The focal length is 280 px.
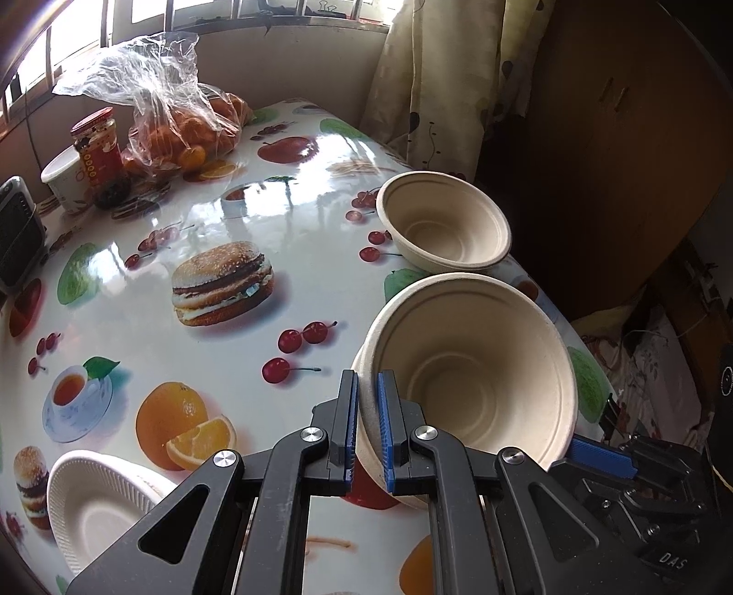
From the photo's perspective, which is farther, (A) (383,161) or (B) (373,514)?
(A) (383,161)

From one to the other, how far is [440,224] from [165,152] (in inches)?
14.58

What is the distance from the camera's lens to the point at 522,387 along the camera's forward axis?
15.9 centimetres

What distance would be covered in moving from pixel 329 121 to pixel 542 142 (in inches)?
26.98

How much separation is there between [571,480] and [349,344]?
177mm

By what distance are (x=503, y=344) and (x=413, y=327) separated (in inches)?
2.55

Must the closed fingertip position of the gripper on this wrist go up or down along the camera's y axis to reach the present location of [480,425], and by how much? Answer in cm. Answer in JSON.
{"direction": "down", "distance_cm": 4.2}

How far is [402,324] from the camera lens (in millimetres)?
153

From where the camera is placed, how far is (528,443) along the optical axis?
0.439ft

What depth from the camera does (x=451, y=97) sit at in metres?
0.395

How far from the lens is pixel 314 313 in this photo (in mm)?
224

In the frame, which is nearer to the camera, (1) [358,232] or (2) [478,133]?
(1) [358,232]

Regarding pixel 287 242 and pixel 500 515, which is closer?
pixel 500 515

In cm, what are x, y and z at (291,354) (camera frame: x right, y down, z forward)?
(-5.5, 3.3, 20.2)

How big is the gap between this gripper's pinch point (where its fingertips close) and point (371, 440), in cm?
2.9

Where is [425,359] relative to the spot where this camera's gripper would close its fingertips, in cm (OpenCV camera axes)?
(3.8, -0.3, 4.2)

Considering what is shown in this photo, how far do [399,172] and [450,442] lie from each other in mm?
353

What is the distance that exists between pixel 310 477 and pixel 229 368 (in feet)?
0.476

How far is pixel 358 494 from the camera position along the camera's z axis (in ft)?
0.515

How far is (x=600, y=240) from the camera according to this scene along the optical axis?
620 millimetres

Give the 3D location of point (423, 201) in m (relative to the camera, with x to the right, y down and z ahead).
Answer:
(0.062, -0.115, 0.284)

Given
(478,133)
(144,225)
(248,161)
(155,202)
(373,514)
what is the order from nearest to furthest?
(373,514) < (144,225) < (155,202) < (248,161) < (478,133)

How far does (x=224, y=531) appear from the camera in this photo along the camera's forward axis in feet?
0.150

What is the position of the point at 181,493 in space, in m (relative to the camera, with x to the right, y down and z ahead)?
(-0.048, 0.049, 0.051)

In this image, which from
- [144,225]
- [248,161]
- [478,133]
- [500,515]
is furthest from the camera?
[478,133]

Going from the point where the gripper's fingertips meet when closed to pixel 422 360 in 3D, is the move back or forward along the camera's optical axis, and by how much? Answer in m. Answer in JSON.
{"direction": "forward", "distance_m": 0.041}

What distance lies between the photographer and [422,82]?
38.5cm
